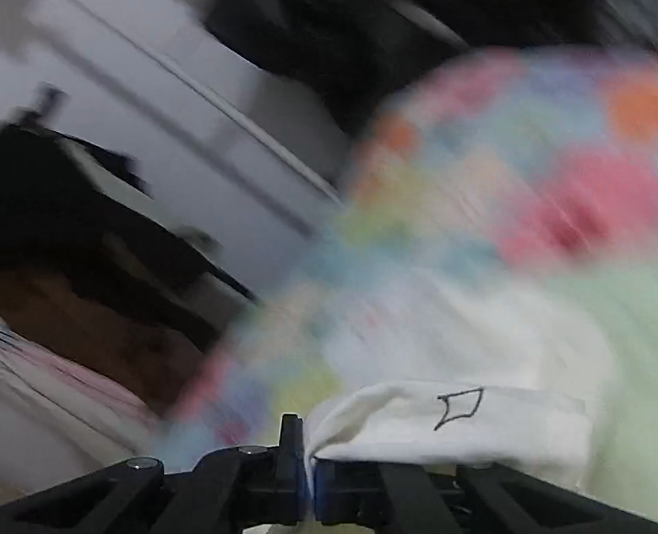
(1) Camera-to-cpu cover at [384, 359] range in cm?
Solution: I can't find the cpu cover in this picture.
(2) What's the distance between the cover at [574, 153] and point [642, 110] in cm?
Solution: About 6.9 cm.
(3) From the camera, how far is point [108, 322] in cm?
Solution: About 95.1 cm.
